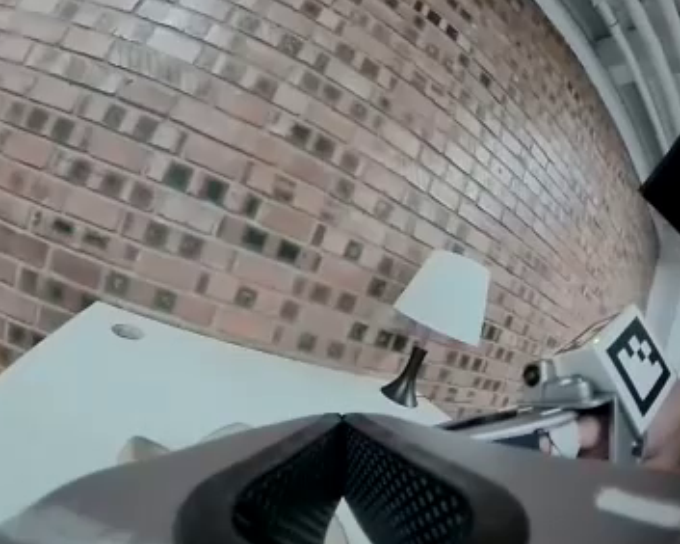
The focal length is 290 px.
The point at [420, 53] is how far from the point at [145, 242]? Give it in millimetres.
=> 810 millimetres.
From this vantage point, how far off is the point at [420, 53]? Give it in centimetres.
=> 65.1 centimetres.
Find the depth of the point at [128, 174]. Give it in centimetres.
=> 45.6 centimetres.
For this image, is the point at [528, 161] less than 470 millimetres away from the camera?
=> No.
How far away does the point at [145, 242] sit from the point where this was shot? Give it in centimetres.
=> 49.0 centimetres.
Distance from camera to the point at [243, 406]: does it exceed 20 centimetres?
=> Yes.
